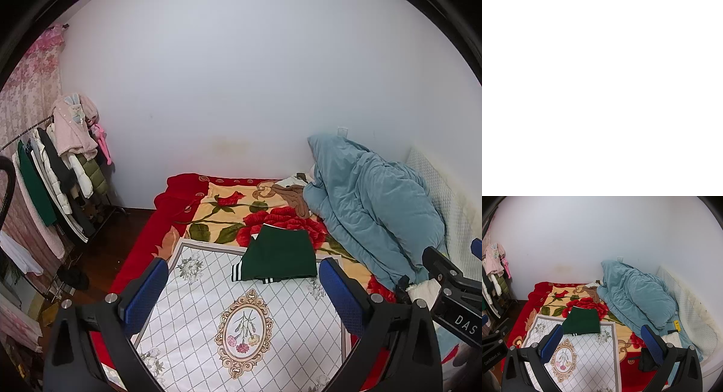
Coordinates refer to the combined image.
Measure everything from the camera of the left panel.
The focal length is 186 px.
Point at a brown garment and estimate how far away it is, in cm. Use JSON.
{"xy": [294, 196], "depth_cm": 117.2}
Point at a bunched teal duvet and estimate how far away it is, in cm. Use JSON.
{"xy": [371, 205], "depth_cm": 76.8}
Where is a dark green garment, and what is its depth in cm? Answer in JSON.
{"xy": [279, 255], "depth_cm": 82.0}
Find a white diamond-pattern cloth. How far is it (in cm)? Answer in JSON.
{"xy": [241, 317], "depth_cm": 62.1}
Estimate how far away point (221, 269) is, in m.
0.803
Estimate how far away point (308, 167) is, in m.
1.312
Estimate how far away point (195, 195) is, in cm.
125.4
